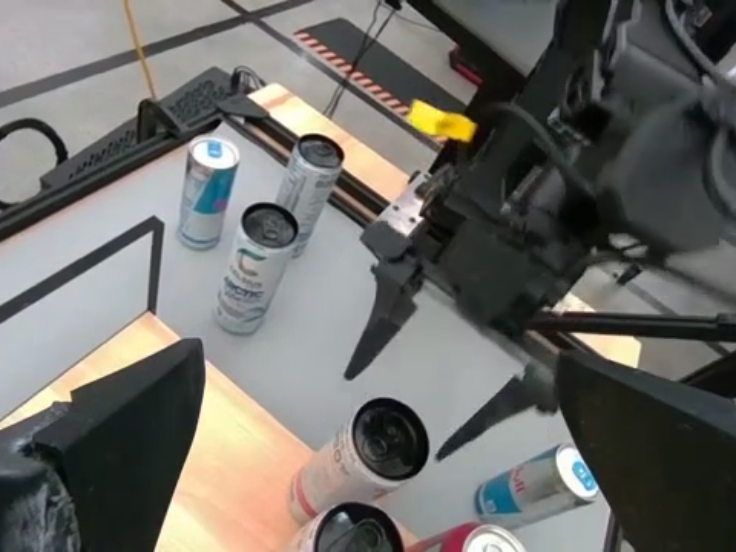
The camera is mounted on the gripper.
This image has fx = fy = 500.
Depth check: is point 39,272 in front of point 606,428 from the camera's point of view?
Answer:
no
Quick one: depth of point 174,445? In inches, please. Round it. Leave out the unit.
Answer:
3
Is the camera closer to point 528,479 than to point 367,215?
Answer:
yes
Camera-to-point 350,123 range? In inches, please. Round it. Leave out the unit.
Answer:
93
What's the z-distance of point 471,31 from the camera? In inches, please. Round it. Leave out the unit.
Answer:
38
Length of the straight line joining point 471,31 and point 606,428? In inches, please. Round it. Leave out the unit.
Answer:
40
